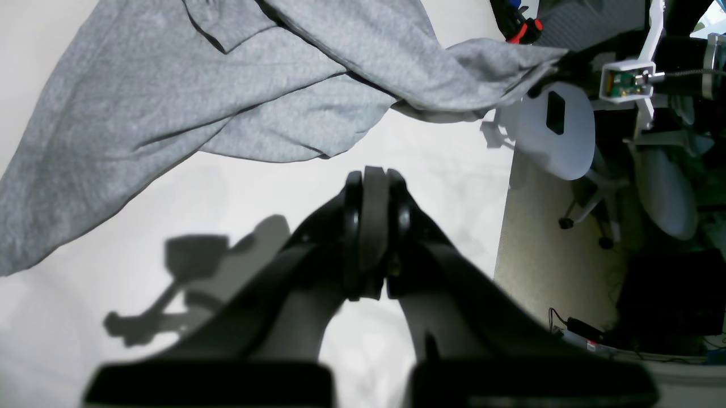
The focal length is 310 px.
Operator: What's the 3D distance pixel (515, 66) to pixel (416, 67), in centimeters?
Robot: Approx. 13.4 centimeters
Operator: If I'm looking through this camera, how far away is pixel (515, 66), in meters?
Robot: Approx. 0.375 meters
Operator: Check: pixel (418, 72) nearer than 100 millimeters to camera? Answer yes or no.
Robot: No
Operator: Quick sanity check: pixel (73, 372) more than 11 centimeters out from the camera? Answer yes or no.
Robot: Yes
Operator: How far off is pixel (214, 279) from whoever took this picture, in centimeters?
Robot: Approx. 24.2 centimeters
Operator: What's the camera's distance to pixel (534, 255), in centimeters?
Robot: Approx. 150.4 centimeters
